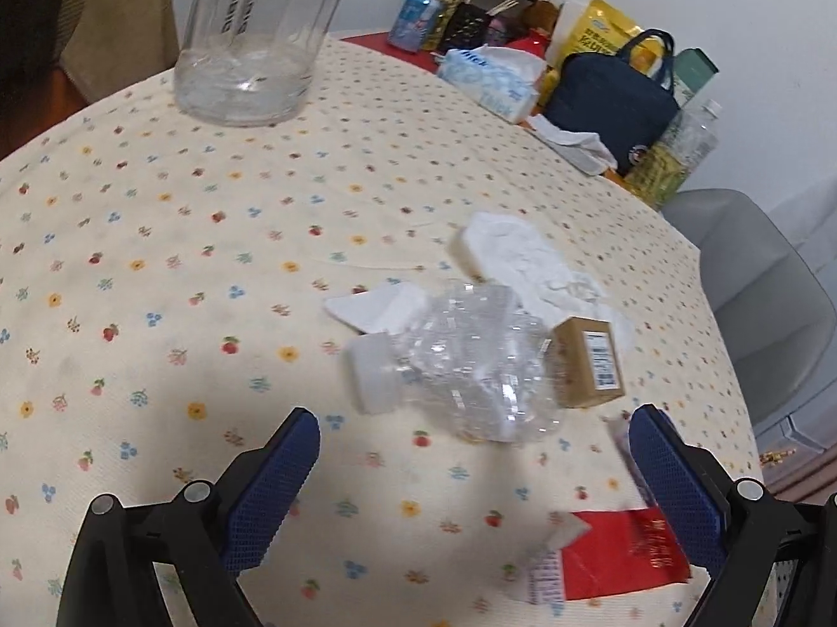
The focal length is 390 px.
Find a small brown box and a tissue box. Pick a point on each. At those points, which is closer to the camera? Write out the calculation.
Small brown box: at (587, 361), depth ≈ 19.9 cm
Tissue box: at (491, 79), depth ≈ 47.6 cm
Comparison: 19.9 < 47.6
Closer: small brown box
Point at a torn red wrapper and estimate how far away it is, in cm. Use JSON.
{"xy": [618, 548], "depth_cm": 16.1}
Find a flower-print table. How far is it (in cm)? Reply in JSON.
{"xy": [154, 275], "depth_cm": 13.3}
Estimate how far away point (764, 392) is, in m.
0.51
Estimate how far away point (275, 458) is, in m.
0.08
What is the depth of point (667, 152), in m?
0.56
